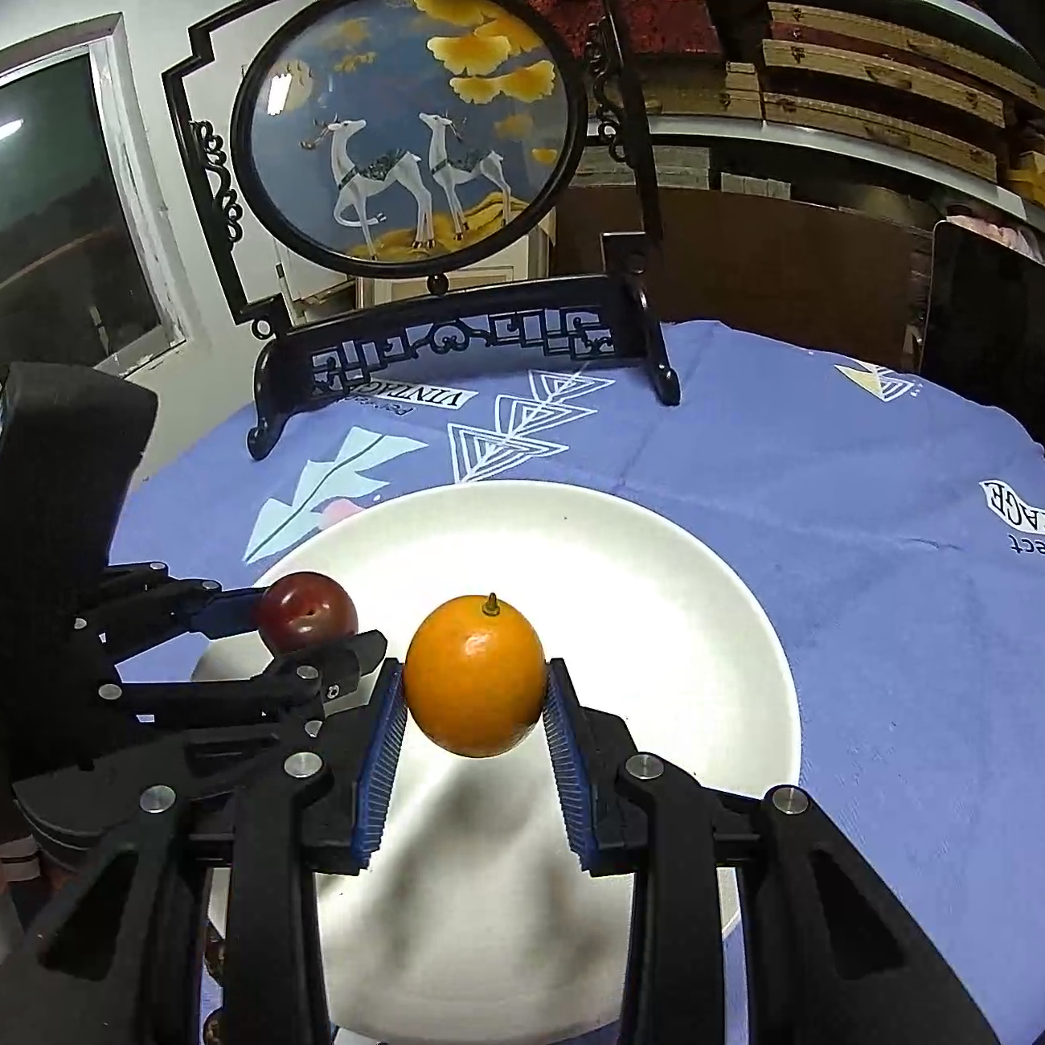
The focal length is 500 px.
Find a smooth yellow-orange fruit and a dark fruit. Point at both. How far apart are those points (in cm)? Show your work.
Smooth yellow-orange fruit: pixel (474, 658), depth ≈ 10.6 cm
Dark fruit: pixel (305, 611), depth ≈ 17.1 cm
Difference in the image plane ≈ 6.2 cm
Depth difference = 17.1 - 10.6 = 6.5 cm
Total distance = √(difference in the image plane² + depth difference²) = √(6.2² + 6.5²) = 9.0 cm
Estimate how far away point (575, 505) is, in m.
0.247
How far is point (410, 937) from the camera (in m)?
0.133
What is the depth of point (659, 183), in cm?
81.9
